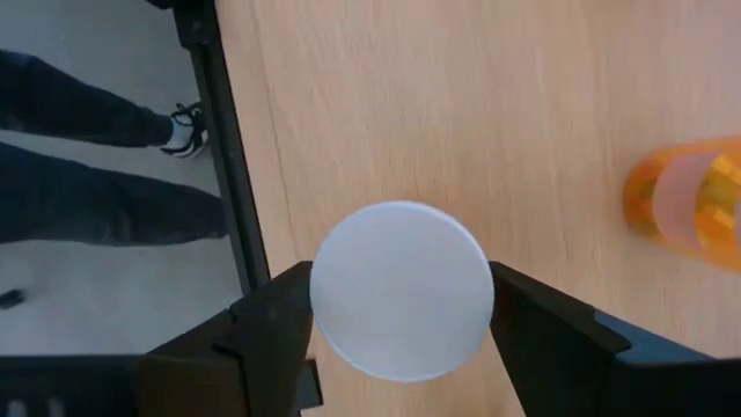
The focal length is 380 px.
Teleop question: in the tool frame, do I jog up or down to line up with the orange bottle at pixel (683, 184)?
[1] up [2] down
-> 1
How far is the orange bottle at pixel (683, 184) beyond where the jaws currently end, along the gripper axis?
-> 0.2 in
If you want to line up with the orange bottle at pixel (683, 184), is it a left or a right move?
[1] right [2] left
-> 1
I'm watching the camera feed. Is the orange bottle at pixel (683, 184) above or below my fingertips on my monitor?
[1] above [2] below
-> 1
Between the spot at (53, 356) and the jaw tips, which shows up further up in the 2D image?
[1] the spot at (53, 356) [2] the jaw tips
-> 2
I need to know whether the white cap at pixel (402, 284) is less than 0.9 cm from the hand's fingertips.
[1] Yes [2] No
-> 2
